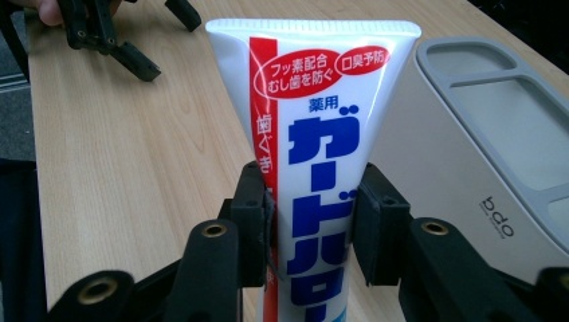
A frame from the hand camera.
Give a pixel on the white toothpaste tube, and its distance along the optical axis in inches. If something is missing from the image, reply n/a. (316, 146), 3.0 inches
